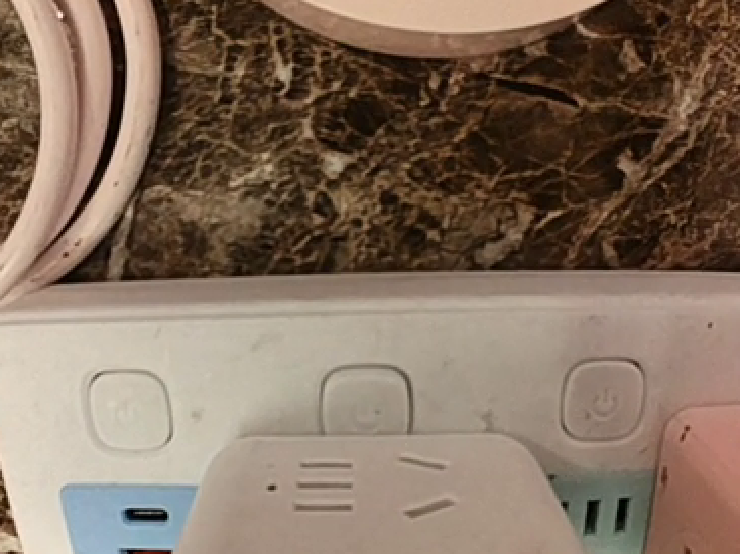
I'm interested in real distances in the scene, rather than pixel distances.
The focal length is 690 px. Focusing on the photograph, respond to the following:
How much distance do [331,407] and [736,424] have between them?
0.231 ft

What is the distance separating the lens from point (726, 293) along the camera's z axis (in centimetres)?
11.3

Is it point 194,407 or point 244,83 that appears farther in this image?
point 244,83

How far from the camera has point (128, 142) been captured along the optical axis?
5.06 inches

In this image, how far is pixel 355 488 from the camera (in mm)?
93

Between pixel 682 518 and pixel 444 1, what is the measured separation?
93mm

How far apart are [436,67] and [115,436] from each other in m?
0.09

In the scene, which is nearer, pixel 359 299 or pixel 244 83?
pixel 359 299

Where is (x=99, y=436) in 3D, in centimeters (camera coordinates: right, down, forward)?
(-4.8, 2.7, 11.4)

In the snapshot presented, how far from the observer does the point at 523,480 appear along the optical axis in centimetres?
9.5

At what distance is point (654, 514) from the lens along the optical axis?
0.11 meters

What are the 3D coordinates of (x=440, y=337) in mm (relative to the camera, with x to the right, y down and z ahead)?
(11, 10, 112)

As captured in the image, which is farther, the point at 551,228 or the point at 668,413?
the point at 551,228

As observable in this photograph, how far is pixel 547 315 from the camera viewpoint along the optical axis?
0.366 feet

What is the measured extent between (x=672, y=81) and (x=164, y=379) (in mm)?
117

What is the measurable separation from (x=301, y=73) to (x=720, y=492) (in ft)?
0.35

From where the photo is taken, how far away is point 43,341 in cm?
11.1

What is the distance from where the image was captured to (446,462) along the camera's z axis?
0.331 ft

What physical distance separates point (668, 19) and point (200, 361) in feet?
0.38

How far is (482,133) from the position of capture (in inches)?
5.35

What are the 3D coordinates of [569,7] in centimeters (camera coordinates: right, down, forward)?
(3.2, -4.4, 10.4)
